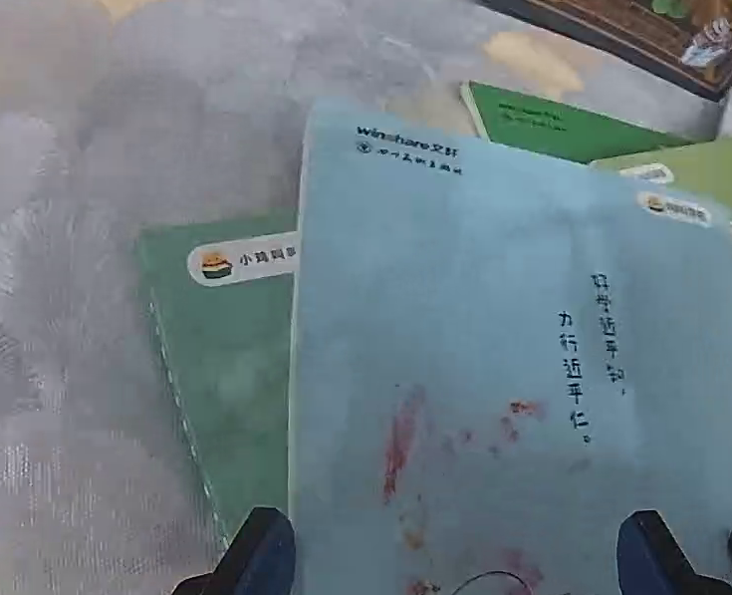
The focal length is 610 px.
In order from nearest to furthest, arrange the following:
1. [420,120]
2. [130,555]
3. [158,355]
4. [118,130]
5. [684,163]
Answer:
[130,555], [158,355], [118,130], [420,120], [684,163]

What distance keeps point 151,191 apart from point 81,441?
2.80 inches

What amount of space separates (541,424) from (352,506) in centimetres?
5.7

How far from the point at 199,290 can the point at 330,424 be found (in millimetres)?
46

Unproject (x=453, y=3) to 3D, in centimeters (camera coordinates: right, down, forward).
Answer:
(3.8, -14.6, 27.5)

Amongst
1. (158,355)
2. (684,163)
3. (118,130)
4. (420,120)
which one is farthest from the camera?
(684,163)

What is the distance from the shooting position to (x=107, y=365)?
13.5 cm

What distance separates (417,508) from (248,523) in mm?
44

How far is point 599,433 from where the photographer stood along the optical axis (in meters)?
0.159

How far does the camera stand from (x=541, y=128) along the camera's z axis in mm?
241

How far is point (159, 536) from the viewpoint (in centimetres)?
12.1

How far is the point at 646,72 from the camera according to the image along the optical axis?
0.325 meters

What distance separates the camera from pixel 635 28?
306mm

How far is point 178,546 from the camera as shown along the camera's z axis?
0.397 feet

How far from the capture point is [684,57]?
1.068 feet

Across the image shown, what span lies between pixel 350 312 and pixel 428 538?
0.058 metres

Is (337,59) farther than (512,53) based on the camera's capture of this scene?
No

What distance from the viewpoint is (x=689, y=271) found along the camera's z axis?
196mm

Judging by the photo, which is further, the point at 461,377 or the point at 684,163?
the point at 684,163

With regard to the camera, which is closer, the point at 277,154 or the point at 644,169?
the point at 277,154

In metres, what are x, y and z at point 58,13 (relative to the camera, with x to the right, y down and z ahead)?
(-0.112, -0.102, 0.182)

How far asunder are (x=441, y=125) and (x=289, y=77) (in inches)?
2.33

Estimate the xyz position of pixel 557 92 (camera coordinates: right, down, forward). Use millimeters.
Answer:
(87, -99, 267)
